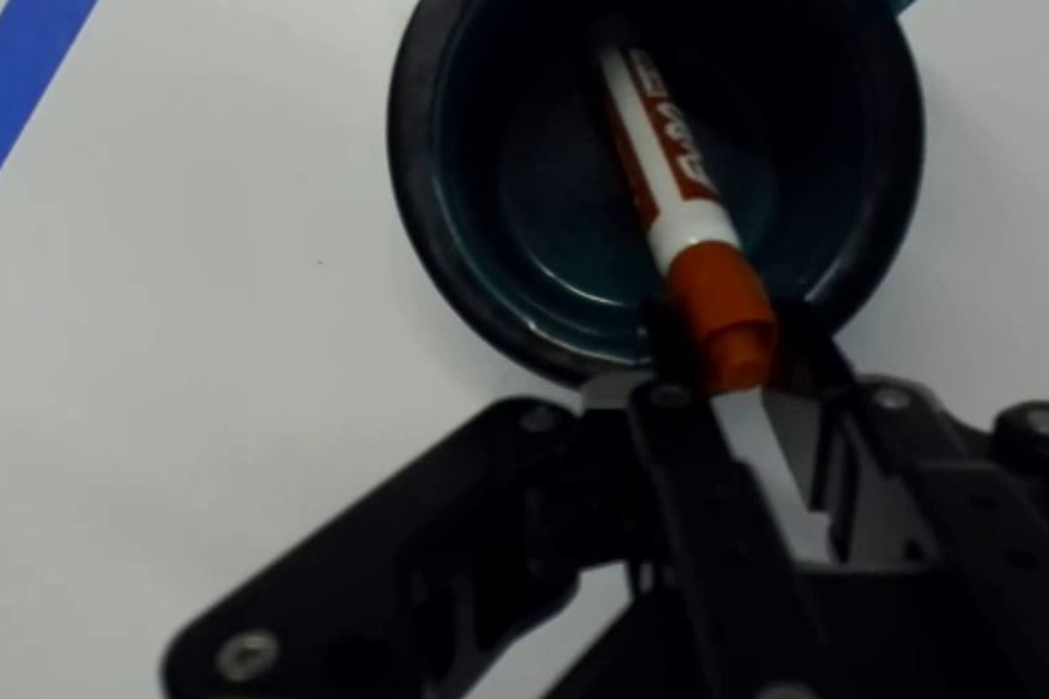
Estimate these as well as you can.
Depth reading at the marker? A rough figure will do.
19 cm or so.
